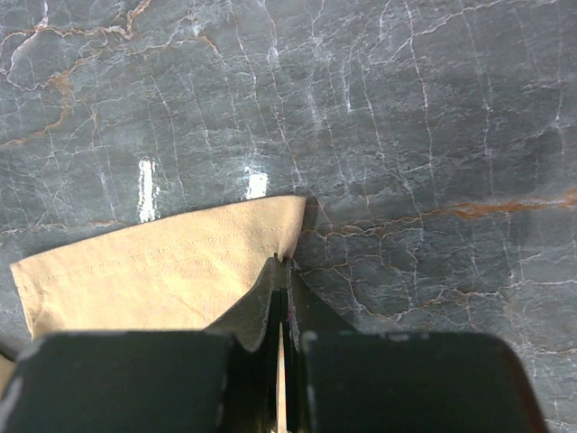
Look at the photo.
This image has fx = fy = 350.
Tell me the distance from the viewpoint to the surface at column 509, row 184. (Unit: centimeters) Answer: 12.0 cm
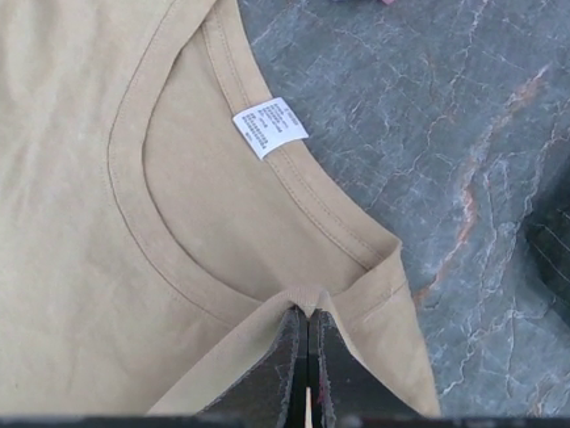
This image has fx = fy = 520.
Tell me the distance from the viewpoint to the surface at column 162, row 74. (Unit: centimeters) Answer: 28.7 cm
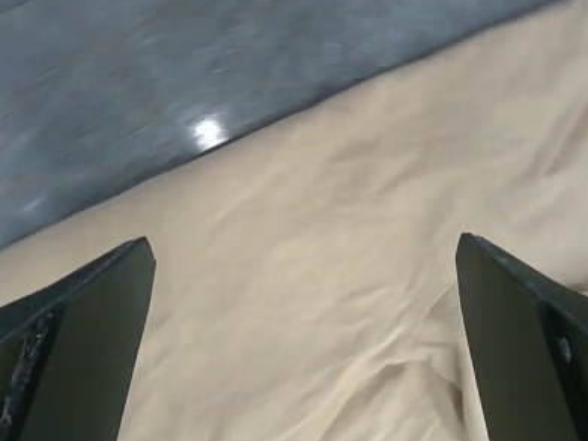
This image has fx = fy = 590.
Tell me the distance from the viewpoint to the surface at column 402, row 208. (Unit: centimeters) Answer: 27.9 cm
